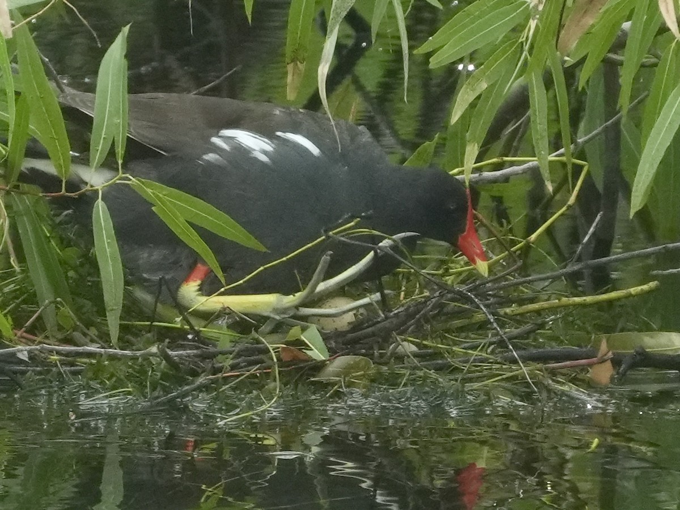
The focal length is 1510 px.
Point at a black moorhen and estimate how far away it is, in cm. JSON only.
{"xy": [266, 194], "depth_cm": 94.5}
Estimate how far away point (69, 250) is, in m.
0.94
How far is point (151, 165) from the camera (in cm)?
96.3
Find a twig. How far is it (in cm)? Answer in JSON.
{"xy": [534, 164], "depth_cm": 91.9}
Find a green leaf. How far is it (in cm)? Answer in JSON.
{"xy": [41, 102], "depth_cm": 74.7}
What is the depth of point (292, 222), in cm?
93.8
